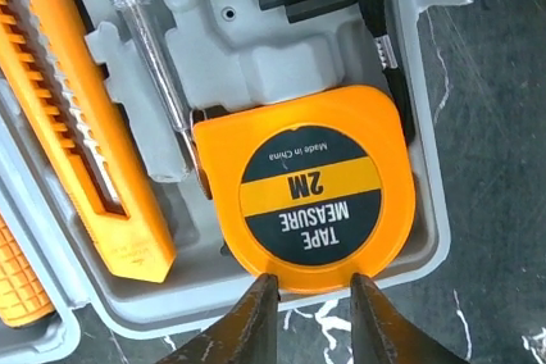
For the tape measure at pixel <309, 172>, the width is 5.5 centimetres.
